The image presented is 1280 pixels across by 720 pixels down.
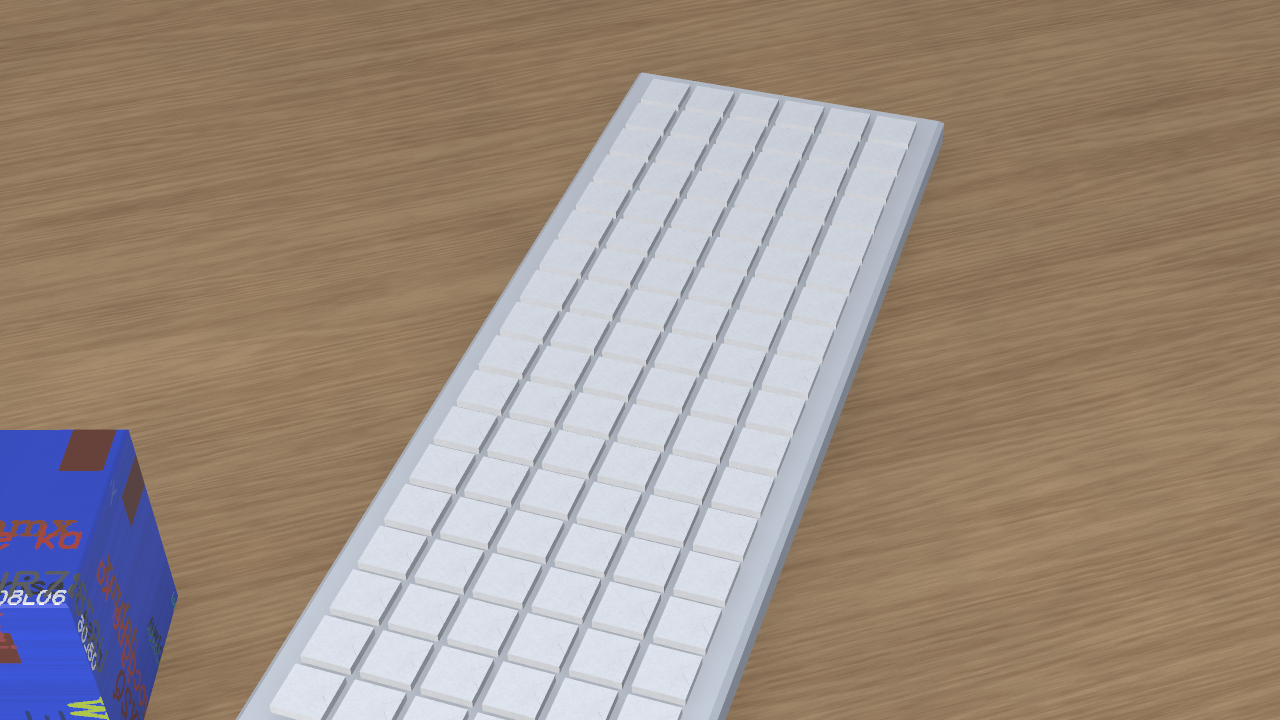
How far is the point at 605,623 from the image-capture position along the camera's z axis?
524 mm

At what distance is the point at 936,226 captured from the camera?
690 mm

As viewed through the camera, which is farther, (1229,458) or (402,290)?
(402,290)

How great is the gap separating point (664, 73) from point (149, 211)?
226 mm

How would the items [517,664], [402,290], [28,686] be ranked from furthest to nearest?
[402,290] > [517,664] > [28,686]

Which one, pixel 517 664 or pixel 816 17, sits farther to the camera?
pixel 816 17

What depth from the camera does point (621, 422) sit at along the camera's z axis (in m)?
0.592

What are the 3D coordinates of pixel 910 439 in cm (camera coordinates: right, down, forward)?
(9.1, 2.7, 60.3)

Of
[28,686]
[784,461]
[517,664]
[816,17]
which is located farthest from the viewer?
[816,17]

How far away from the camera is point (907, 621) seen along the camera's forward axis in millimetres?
543

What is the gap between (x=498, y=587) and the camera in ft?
1.756

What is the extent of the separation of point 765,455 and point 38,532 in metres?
0.223

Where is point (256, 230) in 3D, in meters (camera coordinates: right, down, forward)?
(-0.150, -0.051, 0.699)

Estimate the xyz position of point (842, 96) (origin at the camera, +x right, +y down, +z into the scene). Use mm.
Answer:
(86, -112, 760)

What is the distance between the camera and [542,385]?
1.976ft

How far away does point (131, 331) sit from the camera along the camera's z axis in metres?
0.655

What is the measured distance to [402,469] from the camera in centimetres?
57.8

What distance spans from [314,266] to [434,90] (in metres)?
0.126

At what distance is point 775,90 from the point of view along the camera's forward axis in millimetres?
764

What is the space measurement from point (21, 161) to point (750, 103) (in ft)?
0.989

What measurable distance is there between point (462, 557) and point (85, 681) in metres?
0.118

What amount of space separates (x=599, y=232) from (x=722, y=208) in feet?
0.158

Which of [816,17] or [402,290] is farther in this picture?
[816,17]
